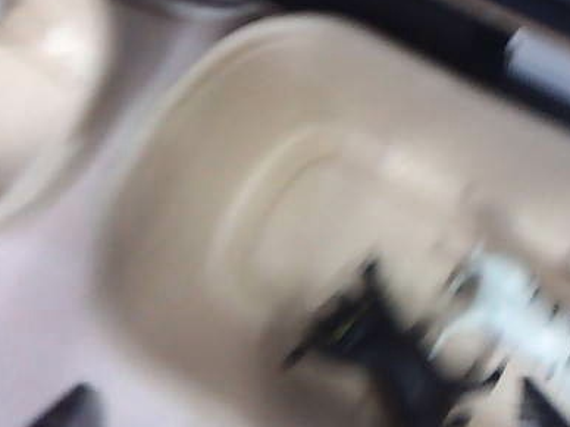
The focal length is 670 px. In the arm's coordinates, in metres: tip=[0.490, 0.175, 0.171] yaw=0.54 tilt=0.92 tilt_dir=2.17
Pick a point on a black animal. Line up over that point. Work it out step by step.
Black animal: at (360, 332)
Spot straight below the gripper: (375, 390)
Gap right in the image ~ -0.005 m
Gap up in the image ~ 0.016 m
Image right, in the arm's axes = (cos(yaw), sin(yaw)) = (cos(0.54), sin(0.54)) = (0.858, 0.514)
Image up, in the arm's axes = (-sin(yaw), cos(yaw)) = (-0.514, 0.858)
Move = gap right * image right + gap up * image up = -0.005 * (0.858, 0.514) + 0.016 * (-0.514, 0.858) = (-0.013, 0.011) m
New position = tip + move = (0.490, 0.175) + (-0.013, 0.011) = (0.477, 0.186) m
Distance to move = sqrt((-0.013)**2 + 0.011**2) = 0.017 m
Already lined up (within 0.02 m)? 0.017 < 0.02, so yes
